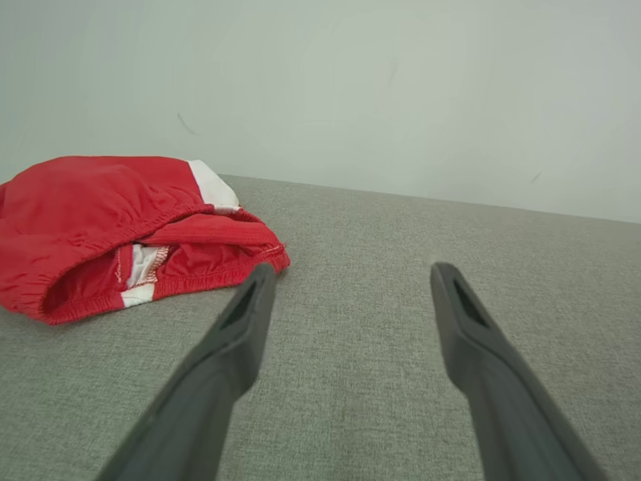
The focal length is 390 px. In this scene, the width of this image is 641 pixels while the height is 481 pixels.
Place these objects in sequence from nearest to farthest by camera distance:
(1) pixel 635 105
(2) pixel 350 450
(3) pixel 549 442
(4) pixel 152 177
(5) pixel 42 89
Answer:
(3) pixel 549 442
(2) pixel 350 450
(4) pixel 152 177
(1) pixel 635 105
(5) pixel 42 89

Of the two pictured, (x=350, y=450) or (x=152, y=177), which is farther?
(x=152, y=177)

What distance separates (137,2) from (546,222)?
1.951ft

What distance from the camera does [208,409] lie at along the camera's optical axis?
71 mm

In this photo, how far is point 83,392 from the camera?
0.667 ft

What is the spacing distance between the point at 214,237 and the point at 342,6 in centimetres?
41.1

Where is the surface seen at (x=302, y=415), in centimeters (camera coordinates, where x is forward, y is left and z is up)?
(19.5, 0.9, -8.7)

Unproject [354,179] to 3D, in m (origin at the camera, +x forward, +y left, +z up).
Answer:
(0.620, -0.054, 0.096)

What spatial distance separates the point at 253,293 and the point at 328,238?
23.8cm

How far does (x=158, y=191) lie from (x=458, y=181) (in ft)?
1.494

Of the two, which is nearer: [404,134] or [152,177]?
[152,177]

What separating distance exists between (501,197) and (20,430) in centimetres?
62.5

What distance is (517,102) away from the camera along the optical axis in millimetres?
547

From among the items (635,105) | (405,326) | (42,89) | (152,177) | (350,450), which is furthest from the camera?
(42,89)

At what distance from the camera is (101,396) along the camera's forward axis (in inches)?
7.92

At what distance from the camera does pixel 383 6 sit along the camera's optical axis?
0.510 m

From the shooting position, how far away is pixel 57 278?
227 mm

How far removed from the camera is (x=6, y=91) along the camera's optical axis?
1.993 feet

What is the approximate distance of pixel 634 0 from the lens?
47.5cm

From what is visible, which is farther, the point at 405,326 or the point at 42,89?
the point at 42,89

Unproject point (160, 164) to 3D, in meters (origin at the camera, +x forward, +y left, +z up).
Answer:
(0.356, 0.142, 0.068)

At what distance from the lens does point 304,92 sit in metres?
0.570

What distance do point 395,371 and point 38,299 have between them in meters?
0.198
